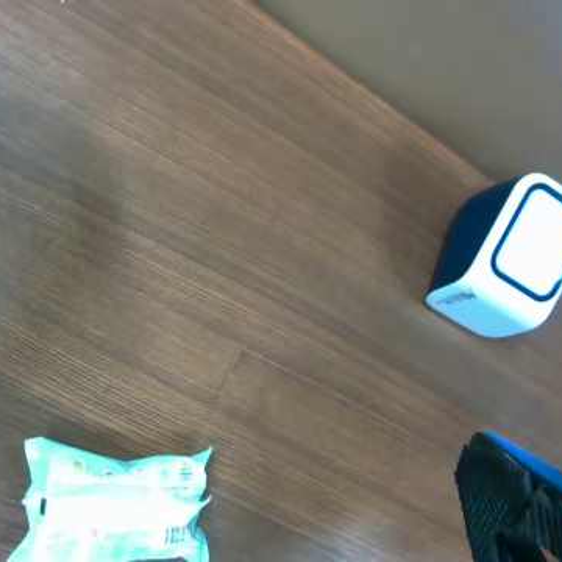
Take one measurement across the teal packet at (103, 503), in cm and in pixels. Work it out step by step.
True size ≈ 11.4 cm
Edges: (24, 499), (203, 508)
Size in the image = √((203 − 24)² + (508 − 499)²) = 179 px
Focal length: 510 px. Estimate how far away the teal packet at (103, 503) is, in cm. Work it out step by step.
Distance from the camera = focal length × true size ÷ size in the image = 510 × 11.4 ÷ 179 = 32.5 cm
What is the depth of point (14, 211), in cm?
35.8
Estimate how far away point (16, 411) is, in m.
0.34
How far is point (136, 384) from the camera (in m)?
0.36
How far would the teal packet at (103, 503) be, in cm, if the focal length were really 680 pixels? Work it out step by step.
Distance from the camera = focal length × true size ÷ size in the image = 680 × 11.4 ÷ 179 = 43.3 cm
